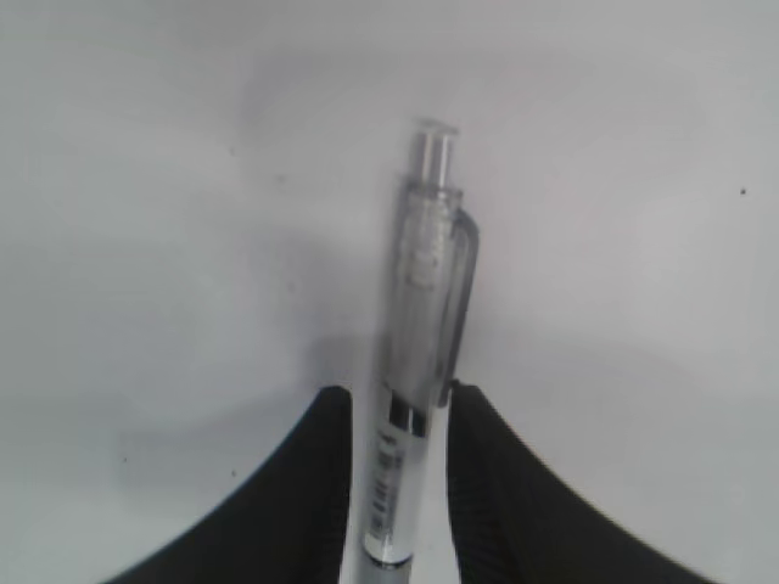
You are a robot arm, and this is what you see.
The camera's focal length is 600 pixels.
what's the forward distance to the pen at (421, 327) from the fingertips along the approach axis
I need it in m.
0.007 m.
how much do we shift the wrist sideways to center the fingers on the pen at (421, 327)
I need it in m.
0.004 m to the right.
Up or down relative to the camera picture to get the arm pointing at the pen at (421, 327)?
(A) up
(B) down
A
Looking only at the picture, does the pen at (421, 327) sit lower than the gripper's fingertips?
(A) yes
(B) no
B
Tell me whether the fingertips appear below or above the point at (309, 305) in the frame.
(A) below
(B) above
A
